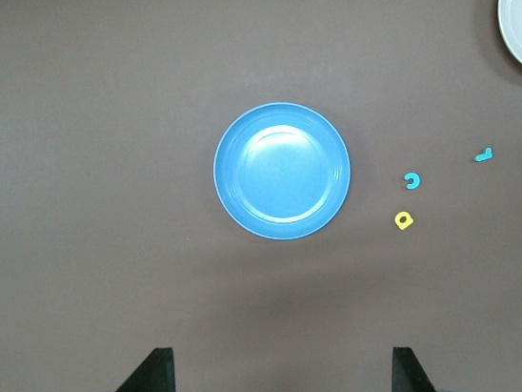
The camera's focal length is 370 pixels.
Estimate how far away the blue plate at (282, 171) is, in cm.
53.3
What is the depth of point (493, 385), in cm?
62.8
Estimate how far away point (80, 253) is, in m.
0.566
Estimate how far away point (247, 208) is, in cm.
55.4
